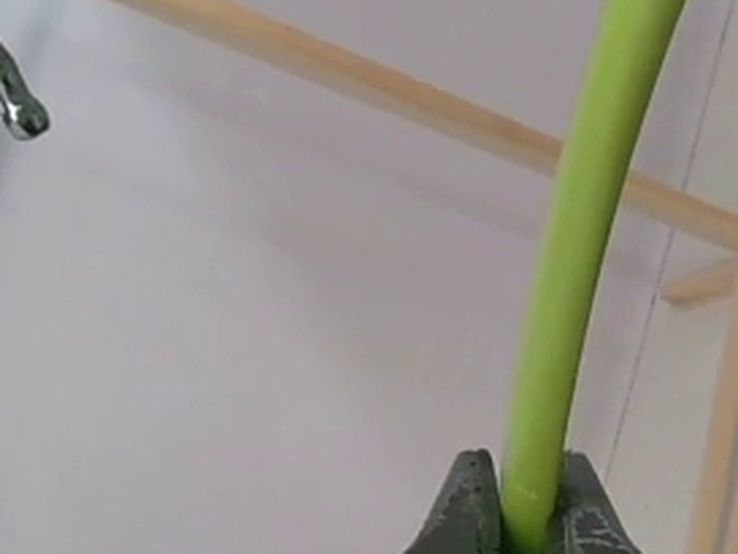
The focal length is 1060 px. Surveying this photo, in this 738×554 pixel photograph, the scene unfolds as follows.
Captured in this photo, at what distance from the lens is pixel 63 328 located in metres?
0.717

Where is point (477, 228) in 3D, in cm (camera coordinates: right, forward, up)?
(8.2, 78.8, 3.6)

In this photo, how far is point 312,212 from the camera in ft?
2.496

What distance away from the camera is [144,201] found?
0.736 m

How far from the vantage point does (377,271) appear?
30.23 inches

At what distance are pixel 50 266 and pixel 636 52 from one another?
2.200 ft

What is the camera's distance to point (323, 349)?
0.754 metres

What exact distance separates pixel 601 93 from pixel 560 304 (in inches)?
0.78

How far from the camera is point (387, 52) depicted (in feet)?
2.578

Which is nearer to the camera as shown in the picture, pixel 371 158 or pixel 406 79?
pixel 406 79

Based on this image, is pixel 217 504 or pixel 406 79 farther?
pixel 217 504

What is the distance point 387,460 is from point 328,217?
178 millimetres

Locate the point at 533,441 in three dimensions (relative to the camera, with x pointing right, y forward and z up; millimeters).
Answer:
(17, 109, -17)

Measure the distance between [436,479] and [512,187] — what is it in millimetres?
226

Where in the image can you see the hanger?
(609, 152)

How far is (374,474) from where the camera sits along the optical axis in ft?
2.473

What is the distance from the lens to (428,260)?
30.60 inches
